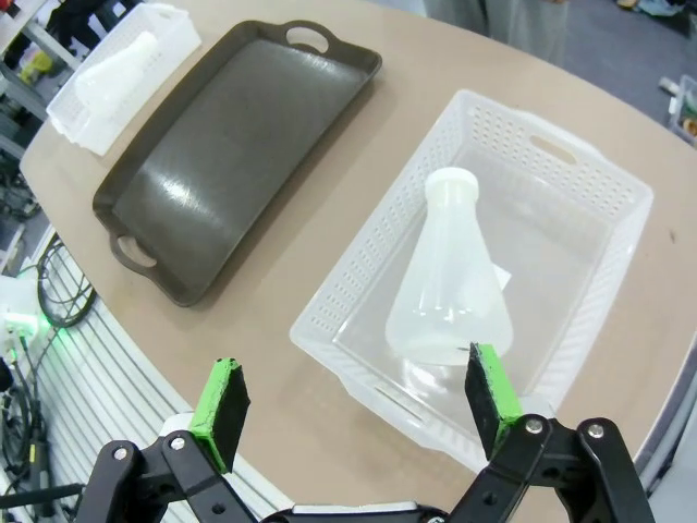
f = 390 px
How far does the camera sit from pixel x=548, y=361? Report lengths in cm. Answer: 33.1
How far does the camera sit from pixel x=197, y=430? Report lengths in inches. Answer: 3.8
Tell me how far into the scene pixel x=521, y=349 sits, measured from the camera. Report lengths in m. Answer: 0.342
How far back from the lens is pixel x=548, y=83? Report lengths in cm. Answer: 40.8
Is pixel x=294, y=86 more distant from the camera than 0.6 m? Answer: No
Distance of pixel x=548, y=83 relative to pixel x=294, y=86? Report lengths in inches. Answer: 13.0
